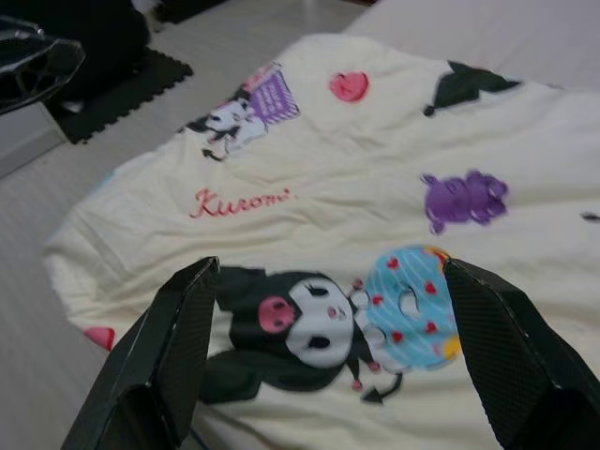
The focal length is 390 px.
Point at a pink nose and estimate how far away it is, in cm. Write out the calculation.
Position in the image: (276, 313)
Opposite edges: (276, 296), (276, 333)
Span in the image = 333 - 296 = 37 px
Real span ≈ 3.8 cm
Depth = focal length × real span / span in the image = 390 × 3.8 / 37 = 40.1 cm
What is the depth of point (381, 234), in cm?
48.1
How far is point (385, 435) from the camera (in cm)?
35.4
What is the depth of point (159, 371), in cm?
6.9
